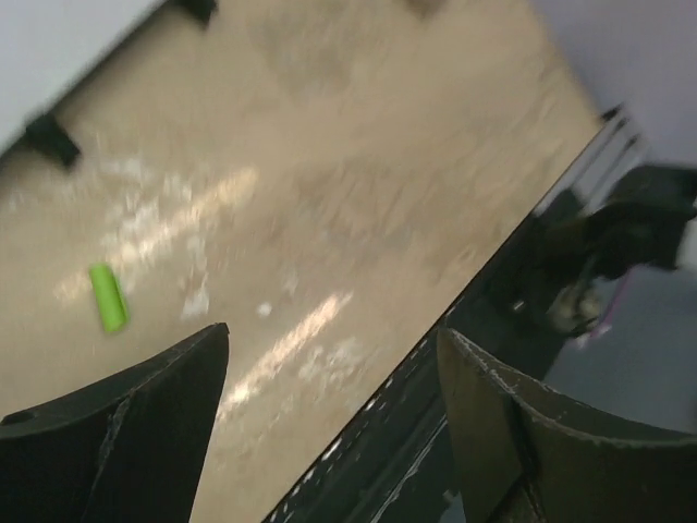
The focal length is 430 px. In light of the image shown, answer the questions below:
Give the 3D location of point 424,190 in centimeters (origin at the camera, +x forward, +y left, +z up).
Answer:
(42.9, -6.9, 7.6)

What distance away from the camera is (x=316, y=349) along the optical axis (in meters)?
0.337

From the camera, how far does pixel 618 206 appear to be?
36.4 centimetres

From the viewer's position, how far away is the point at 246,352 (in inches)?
12.19

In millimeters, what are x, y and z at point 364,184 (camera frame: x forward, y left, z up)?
(394, -8, 74)

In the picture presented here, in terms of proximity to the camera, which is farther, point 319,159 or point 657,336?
point 657,336

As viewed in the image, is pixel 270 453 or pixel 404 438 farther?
pixel 404 438

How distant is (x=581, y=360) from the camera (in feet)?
1.598

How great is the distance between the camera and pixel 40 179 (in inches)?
10.58

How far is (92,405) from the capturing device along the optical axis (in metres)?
0.077

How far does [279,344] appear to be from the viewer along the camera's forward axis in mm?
323

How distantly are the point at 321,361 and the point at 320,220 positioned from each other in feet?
0.384

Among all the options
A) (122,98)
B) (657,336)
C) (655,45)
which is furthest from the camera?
(657,336)

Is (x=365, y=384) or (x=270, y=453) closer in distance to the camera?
(x=270, y=453)

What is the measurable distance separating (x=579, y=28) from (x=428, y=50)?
243mm

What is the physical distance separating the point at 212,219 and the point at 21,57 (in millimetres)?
141

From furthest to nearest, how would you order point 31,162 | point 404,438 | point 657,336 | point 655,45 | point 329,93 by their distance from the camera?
point 657,336
point 655,45
point 329,93
point 404,438
point 31,162

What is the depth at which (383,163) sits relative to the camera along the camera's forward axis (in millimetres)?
411

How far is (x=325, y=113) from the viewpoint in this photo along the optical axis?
1.277ft

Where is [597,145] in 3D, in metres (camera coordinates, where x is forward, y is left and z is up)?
(0.610, -0.351, 0.173)

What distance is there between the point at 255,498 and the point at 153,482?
0.753ft
